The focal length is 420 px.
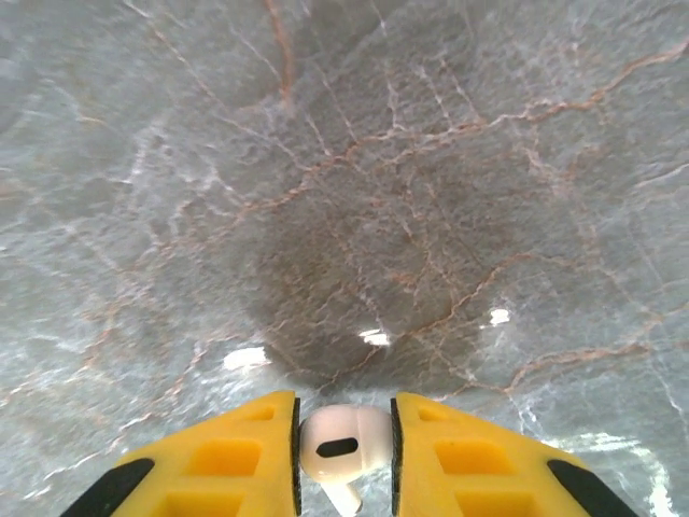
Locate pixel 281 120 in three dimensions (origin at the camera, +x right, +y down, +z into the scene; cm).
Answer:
(-1.3, -2.5, 7.8)

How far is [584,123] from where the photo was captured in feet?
0.244

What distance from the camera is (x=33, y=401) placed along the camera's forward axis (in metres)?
0.111

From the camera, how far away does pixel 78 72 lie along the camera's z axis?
7.8 centimetres

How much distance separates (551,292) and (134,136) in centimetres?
9.0

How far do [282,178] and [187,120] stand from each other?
21 mm

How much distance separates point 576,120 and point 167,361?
4.02 inches

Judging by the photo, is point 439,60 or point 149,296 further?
point 149,296

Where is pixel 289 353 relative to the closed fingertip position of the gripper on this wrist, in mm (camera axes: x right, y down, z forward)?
(-14, -12, 5)

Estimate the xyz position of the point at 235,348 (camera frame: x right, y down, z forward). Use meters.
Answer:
(-0.027, 0.022, 0.099)

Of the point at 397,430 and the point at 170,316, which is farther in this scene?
the point at 170,316

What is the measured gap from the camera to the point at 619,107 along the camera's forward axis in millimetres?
73

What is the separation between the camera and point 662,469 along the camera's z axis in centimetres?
10.2

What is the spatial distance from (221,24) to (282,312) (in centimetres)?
5.8

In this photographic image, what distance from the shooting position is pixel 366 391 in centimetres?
10.0

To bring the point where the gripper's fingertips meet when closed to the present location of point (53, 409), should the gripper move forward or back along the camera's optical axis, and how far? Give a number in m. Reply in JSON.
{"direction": "forward", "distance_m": 0.018}

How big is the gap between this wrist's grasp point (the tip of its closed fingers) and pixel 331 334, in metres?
0.018

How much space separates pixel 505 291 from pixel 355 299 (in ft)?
0.103

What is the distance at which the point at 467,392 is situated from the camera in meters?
0.098

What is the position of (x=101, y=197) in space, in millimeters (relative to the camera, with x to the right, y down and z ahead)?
(-52, -12, 87)

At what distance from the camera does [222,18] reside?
73mm

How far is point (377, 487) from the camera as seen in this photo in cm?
11.2

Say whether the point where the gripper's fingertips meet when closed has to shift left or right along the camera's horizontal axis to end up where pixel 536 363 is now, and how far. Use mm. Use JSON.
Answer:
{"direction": "right", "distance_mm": 42}

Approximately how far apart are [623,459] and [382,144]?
96mm

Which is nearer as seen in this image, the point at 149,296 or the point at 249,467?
the point at 249,467
